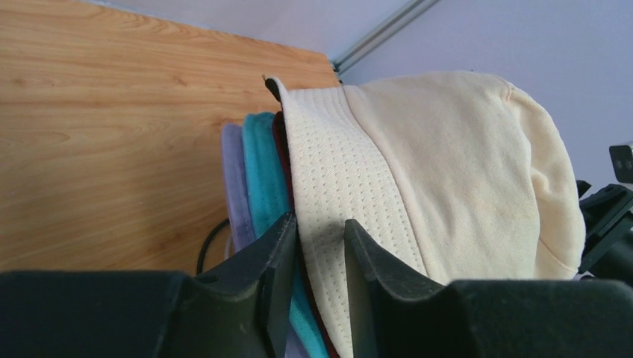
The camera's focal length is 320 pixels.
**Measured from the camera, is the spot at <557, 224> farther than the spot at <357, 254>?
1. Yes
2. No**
1

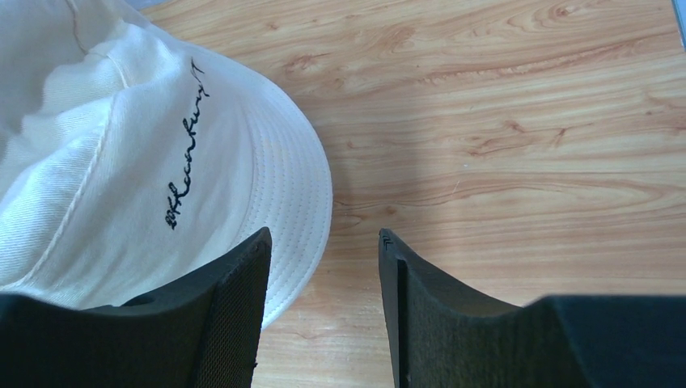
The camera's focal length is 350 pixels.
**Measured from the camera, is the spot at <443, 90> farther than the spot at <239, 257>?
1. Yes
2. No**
1

